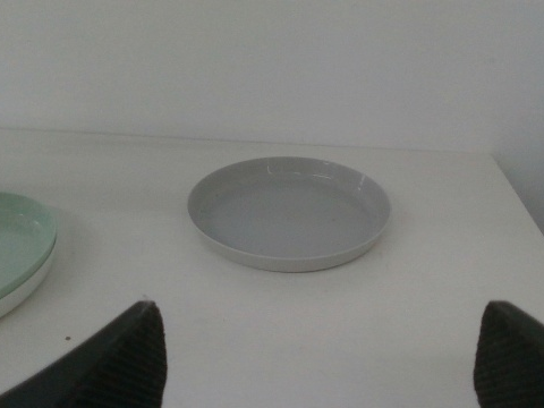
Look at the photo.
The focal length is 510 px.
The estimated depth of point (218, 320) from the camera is 35.5 centimeters.
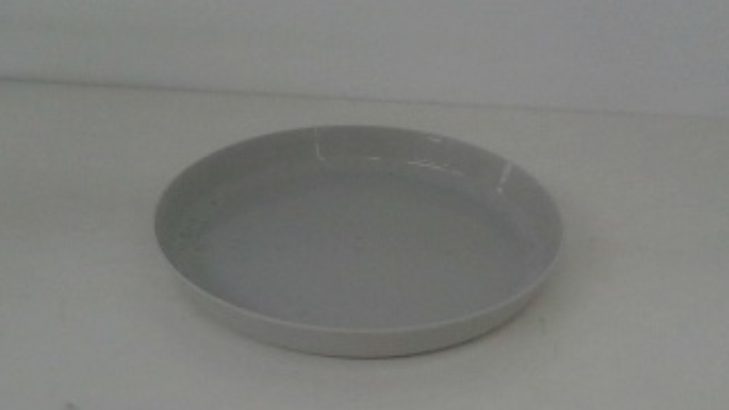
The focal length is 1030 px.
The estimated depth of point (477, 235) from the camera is 48.5 centimeters.
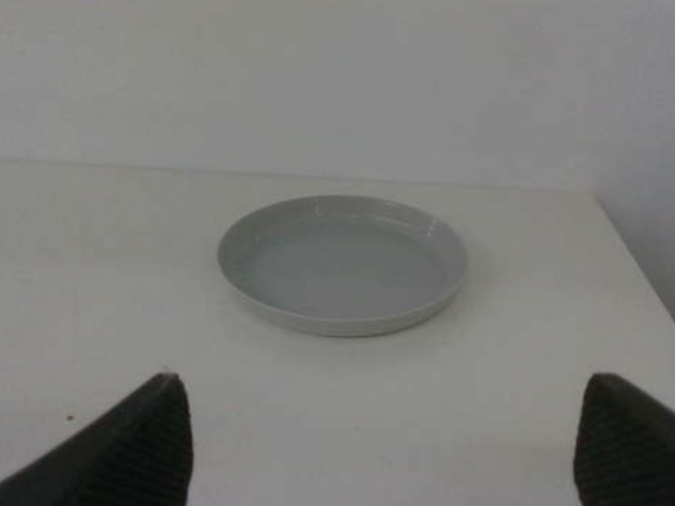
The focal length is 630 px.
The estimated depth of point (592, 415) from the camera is 11.2 centimeters.
